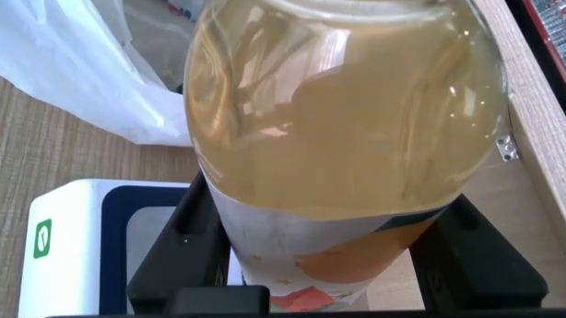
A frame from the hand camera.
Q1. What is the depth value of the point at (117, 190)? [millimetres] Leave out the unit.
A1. 193

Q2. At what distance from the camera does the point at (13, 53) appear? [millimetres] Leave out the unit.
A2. 169

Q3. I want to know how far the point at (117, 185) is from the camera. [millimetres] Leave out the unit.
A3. 193

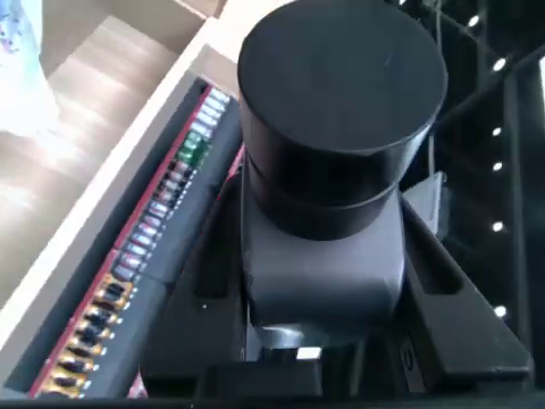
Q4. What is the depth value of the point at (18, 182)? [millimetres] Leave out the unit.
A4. 631

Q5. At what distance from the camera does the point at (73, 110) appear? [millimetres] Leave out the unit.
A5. 723

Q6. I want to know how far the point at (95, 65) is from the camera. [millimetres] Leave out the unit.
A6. 783

